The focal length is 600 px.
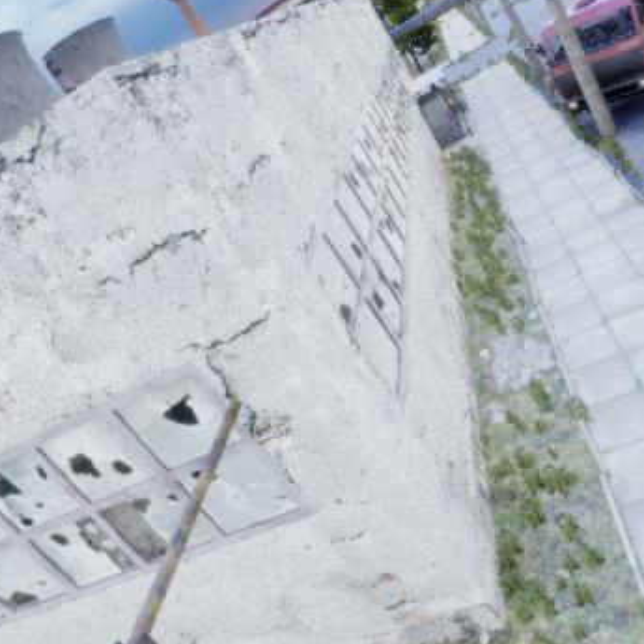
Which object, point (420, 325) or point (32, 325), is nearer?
point (32, 325)

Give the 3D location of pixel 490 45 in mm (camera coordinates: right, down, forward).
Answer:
(12319, -20318, 41029)

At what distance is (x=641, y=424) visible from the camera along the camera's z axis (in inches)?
361

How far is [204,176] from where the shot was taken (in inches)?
228

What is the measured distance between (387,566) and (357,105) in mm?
10174

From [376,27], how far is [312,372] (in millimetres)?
22850

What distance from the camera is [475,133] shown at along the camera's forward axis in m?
25.8

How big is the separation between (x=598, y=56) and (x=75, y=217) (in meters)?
16.6

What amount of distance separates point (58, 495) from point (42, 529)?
846 cm

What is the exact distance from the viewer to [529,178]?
18.6 metres

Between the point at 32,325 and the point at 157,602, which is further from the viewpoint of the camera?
the point at 32,325

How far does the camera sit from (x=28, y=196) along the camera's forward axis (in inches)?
227

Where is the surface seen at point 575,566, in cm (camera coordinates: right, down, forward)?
(330, 310, 809)

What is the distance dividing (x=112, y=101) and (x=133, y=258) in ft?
5.07

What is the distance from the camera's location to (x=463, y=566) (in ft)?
25.1

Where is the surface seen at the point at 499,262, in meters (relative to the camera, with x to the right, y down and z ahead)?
(4.45, -1.56, 14.70)

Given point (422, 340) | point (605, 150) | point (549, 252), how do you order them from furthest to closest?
point (605, 150)
point (549, 252)
point (422, 340)

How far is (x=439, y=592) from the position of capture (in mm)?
7953

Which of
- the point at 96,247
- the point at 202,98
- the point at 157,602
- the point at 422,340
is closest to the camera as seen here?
the point at 157,602

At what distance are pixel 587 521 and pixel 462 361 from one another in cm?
420

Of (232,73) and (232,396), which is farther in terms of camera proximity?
(232,73)

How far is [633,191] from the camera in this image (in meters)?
14.1

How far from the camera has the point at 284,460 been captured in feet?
23.4
